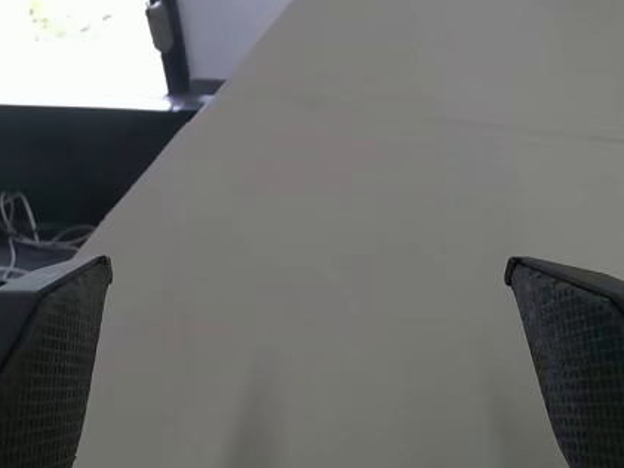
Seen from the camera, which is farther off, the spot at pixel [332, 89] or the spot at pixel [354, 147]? the spot at pixel [332, 89]
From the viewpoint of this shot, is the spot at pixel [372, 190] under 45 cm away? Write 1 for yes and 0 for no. 1
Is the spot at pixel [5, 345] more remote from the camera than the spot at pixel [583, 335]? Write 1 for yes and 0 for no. 0
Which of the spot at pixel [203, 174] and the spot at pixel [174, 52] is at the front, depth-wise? the spot at pixel [203, 174]
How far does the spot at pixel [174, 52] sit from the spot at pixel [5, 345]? 102.2 cm
